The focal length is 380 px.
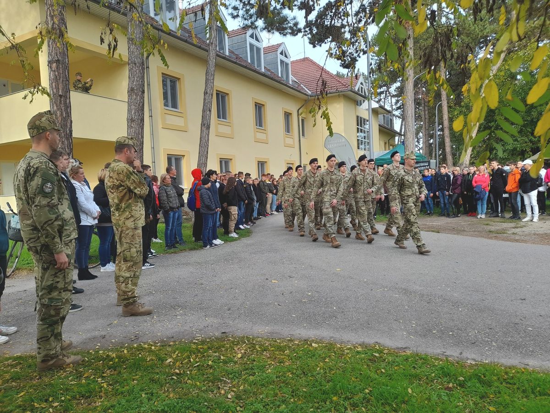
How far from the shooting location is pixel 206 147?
16312 mm

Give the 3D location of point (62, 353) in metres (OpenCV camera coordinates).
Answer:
(-2.04, 1.40, 3.63)

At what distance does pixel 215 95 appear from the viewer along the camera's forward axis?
20500 millimetres

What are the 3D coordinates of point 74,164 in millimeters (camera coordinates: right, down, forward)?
(-3805, -806, 7223)

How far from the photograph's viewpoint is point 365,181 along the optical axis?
11594mm

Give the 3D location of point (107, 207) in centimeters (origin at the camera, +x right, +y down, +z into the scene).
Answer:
(-336, 2, 761)

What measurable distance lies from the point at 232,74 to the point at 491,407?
836 inches

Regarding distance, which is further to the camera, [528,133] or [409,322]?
[528,133]

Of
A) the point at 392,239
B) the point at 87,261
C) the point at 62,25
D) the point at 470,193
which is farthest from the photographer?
the point at 470,193

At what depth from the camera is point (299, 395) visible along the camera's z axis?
9.89ft

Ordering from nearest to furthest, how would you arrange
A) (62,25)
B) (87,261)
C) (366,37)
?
(366,37)
(87,261)
(62,25)

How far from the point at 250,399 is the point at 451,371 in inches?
69.1

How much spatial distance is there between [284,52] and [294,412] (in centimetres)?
3013

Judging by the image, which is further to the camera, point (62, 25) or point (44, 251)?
point (62, 25)

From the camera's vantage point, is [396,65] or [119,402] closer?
[119,402]

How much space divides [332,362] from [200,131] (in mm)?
16931

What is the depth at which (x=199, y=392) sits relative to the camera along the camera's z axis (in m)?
3.09

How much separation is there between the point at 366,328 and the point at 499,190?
13.3 m

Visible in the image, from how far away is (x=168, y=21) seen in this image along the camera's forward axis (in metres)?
17.1

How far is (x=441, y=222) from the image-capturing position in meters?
15.1

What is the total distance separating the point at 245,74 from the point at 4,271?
20.0m

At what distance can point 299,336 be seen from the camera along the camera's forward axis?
4.36m

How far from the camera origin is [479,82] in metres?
1.62
